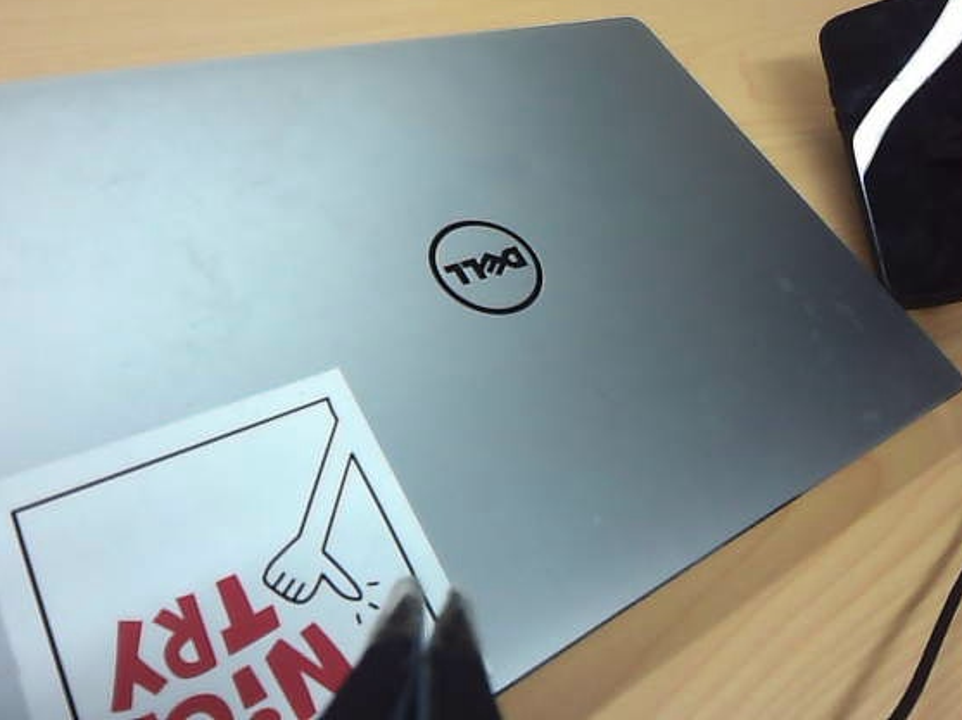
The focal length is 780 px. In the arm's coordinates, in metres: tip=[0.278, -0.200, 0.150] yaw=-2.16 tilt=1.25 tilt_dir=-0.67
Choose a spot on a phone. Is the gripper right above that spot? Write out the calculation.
Phone: pixel (940, 151)
Going straight down, the gripper lands: below the picture
Offset right in the picture: about 0.222 m
Offset up in the picture: about 0.255 m
Picture right, in the arm's axes = (cos(yaw), sin(yaw)) = (cos(-2.16), sin(-2.16)) = (-0.556, -0.831)
Picture up, in the arm's axes = (-sin(yaw), cos(yaw)) = (0.831, -0.556)
Move = offset right * picture right + offset up * picture up = 0.222 * (-0.556, -0.831) + 0.255 * (0.831, -0.556) = (0.088, -0.326) m
Target = tip + move = (0.278, -0.200) + (0.088, -0.326) = (0.366, -0.526) m
Distance to move = sqrt(0.088^2 + (-0.326)^2) = 0.338 m
Lined up (within 0.02 m)? 0.338 >= 0.02, so no
